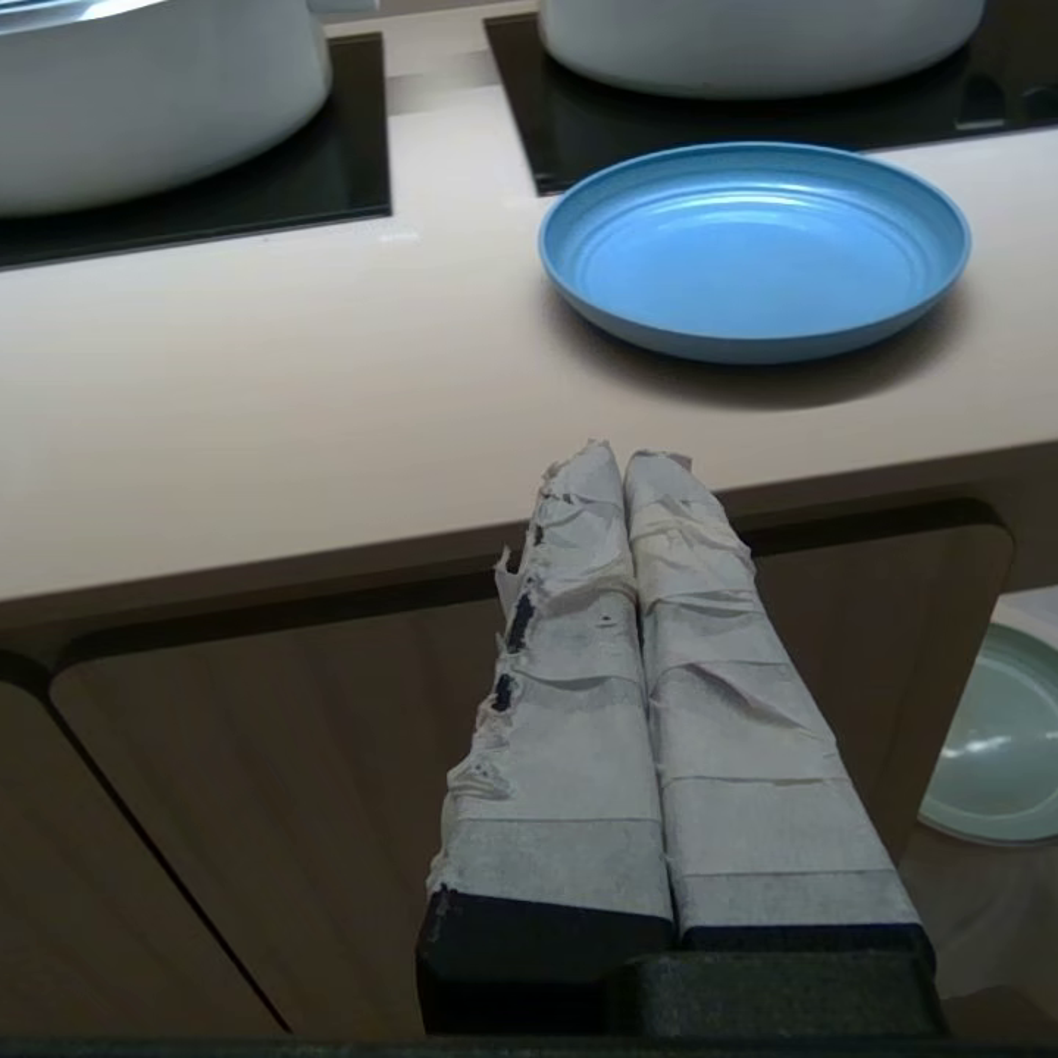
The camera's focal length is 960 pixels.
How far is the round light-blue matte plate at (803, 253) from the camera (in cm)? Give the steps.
Actual size: about 19.2 cm
Endpoints: (541, 253), (969, 253)
Size in pixels = 969 - 541 = 428 px
Depth = focal length * actual size / size in pixels = 960 * 19.2 / 428 = 43.1 cm
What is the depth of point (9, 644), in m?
0.377
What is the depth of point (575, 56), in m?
0.664
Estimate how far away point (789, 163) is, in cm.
50.7
